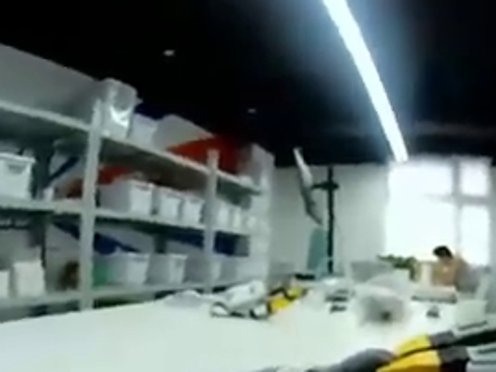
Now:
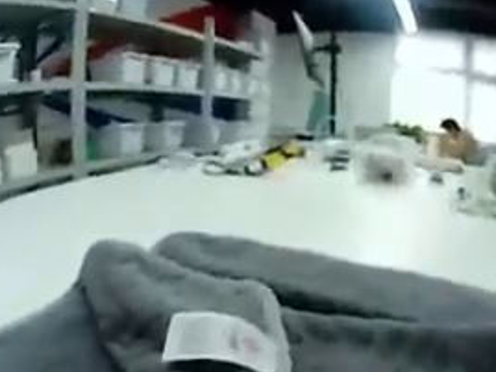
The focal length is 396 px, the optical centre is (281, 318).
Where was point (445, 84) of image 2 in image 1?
[435, 210]
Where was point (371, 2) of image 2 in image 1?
[363, 132]
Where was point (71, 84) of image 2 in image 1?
[81, 207]
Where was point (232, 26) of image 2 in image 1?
[234, 160]
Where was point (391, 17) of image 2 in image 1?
[382, 145]
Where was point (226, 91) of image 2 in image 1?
[228, 226]
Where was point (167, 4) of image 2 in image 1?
[174, 134]
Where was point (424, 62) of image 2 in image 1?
[415, 189]
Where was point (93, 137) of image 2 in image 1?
[99, 264]
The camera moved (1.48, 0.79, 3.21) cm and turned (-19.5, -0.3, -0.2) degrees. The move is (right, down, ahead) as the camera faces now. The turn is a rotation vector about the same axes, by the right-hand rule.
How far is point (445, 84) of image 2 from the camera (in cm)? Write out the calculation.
Match in image 1: (435, 210)
Lens distortion: too large to triangulate
Estimated depth ≈ 467.6 cm
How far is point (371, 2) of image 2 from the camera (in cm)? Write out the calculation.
Match in image 1: (363, 132)
Lens distortion: too large to triangulate
Estimated depth ≈ 382.0 cm
